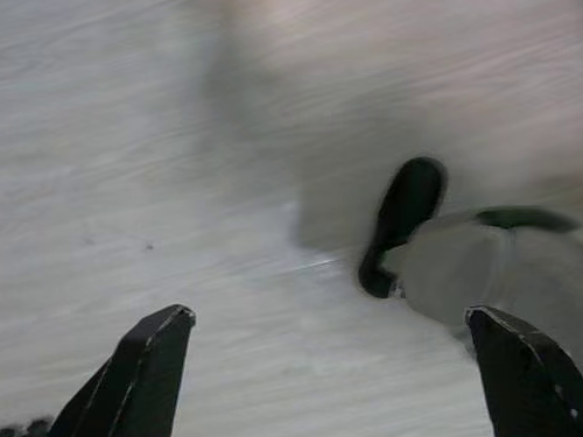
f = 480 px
Question: depth from camera for the point at (16, 176)
No need to be exact. Tell me briefly.
Answer: Relative to the camera, the point at (16, 176) sits at a depth of 66 centimeters.

Question: Can you tell how far the point at (451, 42) is from the camera? No need to be exact. Tell me briefly.
Answer: The point at (451, 42) appears at a camera distance of 59 centimeters.

Question: How far is it from the point at (451, 42) over to the point at (16, 176)? No need to be exact. Tell me briefly.
Answer: Straight-line distance, the point at (451, 42) to the point at (16, 176): 61 centimeters.

Question: What distance is the point at (392, 19) from the camera at? No need to be exact. Tell me briefly.
Answer: The point at (392, 19) sits 60 centimeters from the camera.

Question: What depth would a depth sensor at the camera report for the point at (230, 41)? No need to be exact. Tell me briefly.
Answer: Relative to the camera, the point at (230, 41) sits at a depth of 62 centimeters.

Question: From this vantage point, how far off is the point at (206, 28)? No need to be exact. Tell me briefly.
Answer: Relative to the camera, the point at (206, 28) sits at a depth of 62 centimeters.

